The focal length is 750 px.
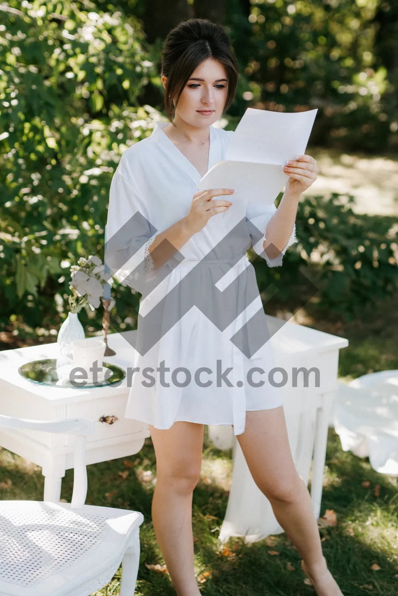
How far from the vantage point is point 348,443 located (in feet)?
13.9

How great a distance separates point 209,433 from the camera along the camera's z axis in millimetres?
3914

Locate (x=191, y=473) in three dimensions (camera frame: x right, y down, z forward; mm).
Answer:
(-25, 584, 2514)

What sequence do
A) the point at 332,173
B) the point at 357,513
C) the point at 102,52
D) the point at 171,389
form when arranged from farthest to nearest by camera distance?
the point at 332,173 > the point at 102,52 > the point at 357,513 > the point at 171,389

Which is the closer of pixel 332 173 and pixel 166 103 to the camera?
pixel 166 103

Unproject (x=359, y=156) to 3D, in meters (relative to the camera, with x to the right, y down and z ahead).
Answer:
(3.16, -2.79, 14.85)

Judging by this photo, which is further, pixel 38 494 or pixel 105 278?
pixel 38 494

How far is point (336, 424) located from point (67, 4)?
9.38 feet

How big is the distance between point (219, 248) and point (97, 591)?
4.55 feet

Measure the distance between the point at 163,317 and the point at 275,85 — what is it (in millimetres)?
14014

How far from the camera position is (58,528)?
2.34 metres

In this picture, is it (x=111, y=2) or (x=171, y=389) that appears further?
(x=111, y=2)

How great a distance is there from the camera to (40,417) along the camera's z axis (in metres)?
2.64

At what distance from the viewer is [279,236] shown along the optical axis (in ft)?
8.18

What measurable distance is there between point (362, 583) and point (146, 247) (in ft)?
5.47

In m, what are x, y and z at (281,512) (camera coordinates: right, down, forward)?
(0.29, 0.76, 2.66)

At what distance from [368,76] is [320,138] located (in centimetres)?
187

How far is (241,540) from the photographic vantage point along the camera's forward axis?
3.29m

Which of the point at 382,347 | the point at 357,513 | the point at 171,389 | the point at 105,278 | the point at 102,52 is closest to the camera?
the point at 171,389

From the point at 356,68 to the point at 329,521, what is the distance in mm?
14879

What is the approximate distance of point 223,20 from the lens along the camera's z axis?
7.26 metres

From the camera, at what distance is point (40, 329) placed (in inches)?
188

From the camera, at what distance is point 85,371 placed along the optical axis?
9.20ft
